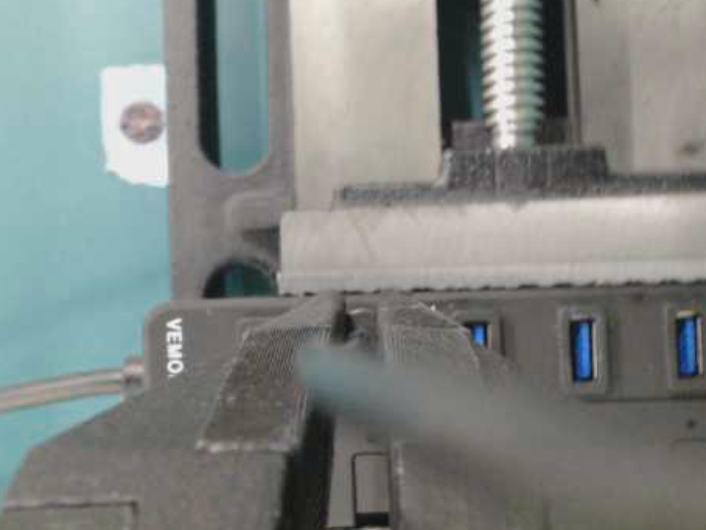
Prompt: Could you tell me how far apart the spot at pixel x=663, y=398 and the spot at pixel x=400, y=159 really are? Roughly is fine.
Response: 3 inches

Prompt: Camera distance of the spot at pixel x=663, y=398? Roughly is fine.
Response: 8 inches

Prompt: What distance separates the spot at pixel x=577, y=173 from the camera? Roughly is fine.
Response: 8 inches

Prompt: Is it the spot at pixel x=579, y=86 or the spot at pixel x=573, y=347 that's closer to the camera?
Response: the spot at pixel x=573, y=347

Prompt: What depth does the camera see the spot at pixel x=151, y=210 at? Roughly is fine.
Response: 10 inches

